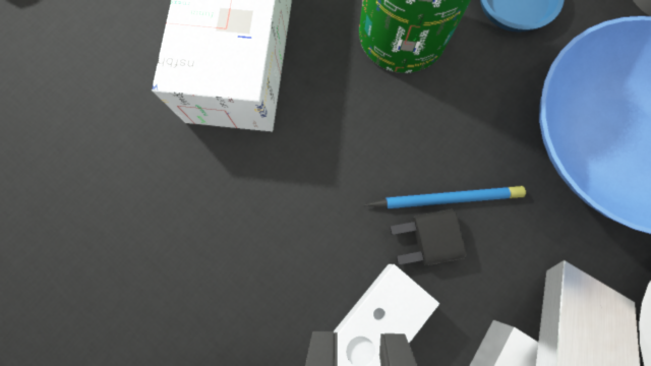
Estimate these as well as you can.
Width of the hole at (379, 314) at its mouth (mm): 9 mm
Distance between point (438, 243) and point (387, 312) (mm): 62 mm
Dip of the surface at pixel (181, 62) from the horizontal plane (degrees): 0 deg
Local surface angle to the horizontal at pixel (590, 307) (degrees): 32 deg
